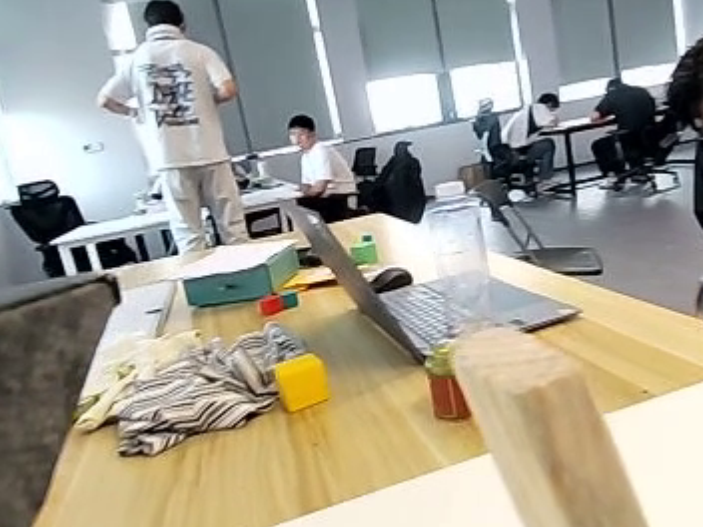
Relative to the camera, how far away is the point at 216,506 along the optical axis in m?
0.50

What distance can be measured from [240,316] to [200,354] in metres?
0.27

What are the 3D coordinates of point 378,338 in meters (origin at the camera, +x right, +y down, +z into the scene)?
(0.036, 0.097, 0.788)

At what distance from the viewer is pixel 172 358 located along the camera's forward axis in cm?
78.4

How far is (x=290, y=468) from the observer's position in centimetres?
53.3

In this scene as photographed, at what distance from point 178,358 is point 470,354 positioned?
2.113 ft

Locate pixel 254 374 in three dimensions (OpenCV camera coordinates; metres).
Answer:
(-0.106, 0.122, 0.682)

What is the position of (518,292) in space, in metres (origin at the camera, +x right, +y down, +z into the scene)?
(0.238, 0.041, 0.847)

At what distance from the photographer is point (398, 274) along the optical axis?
0.99m

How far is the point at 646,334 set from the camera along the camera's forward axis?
25.66 inches

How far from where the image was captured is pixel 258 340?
0.79 m

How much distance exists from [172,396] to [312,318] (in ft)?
1.00

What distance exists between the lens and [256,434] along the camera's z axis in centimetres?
60.1

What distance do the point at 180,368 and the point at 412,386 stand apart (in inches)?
10.27

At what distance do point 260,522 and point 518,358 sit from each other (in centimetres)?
39.1

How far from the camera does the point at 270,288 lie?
108.5 cm

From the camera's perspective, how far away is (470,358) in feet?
0.47
